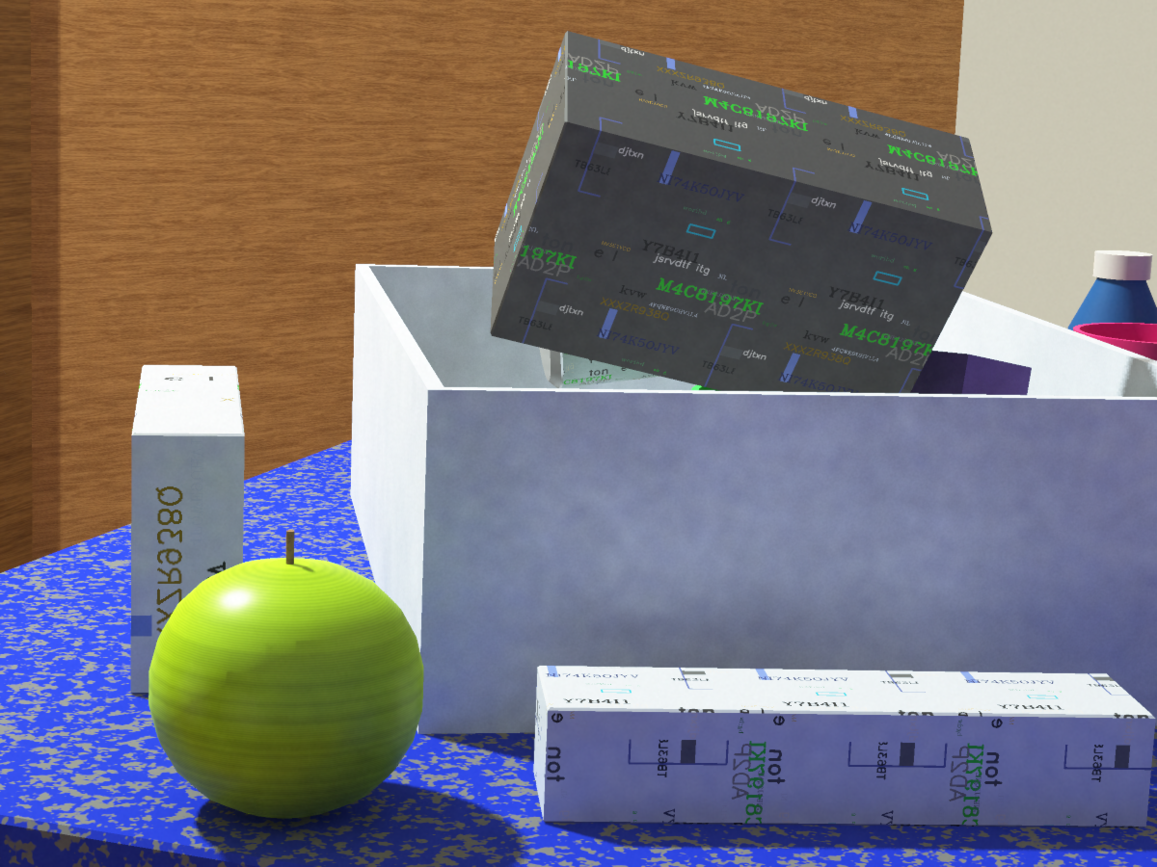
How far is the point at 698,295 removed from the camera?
0.873 metres

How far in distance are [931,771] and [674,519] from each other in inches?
5.17

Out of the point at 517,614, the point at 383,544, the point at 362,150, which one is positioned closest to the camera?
the point at 517,614

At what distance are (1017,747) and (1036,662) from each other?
0.111 meters

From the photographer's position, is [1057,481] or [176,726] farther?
[1057,481]

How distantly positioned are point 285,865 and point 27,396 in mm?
3565

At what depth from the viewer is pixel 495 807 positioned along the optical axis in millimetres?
698

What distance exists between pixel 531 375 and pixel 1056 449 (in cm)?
41.7

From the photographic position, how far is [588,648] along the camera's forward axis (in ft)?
2.534

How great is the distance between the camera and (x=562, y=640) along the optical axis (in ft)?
2.528

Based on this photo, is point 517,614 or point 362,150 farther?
point 362,150

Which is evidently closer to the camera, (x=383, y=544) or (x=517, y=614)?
(x=517, y=614)

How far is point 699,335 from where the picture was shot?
2.907 feet

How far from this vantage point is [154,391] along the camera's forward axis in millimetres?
872

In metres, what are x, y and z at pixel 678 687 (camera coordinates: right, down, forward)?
(0.032, 0.080, 0.706)

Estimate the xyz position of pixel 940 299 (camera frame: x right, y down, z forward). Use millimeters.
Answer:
(142, -53, 875)

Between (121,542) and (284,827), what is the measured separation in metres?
0.384

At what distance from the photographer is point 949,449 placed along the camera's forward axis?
0.780m

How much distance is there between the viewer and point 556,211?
84.8 cm

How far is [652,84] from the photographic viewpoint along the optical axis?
86.1 cm

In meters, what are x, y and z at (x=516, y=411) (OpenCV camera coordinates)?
(-0.021, -0.007, 0.753)

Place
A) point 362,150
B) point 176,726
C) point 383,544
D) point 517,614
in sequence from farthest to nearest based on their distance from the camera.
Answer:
point 362,150 > point 383,544 > point 517,614 > point 176,726

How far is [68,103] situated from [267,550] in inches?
136.09
